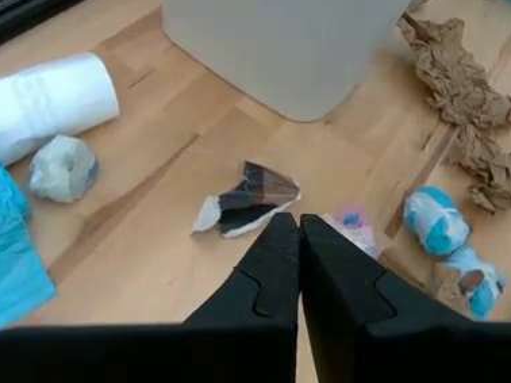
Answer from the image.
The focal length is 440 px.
Please estimate the fingertips' distance from the torn scrap located at (250, 196). In inches, please. Round it. Number only.
8
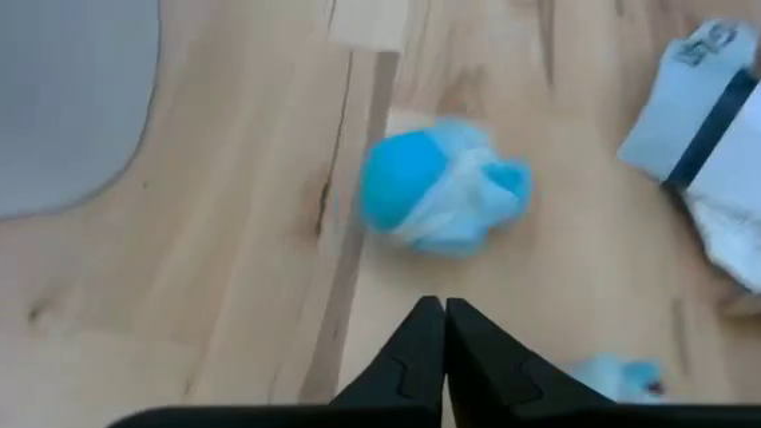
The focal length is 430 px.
Please estimate the fingertips' distance from the blue wad. In inches, please. Round it. Number only.
2
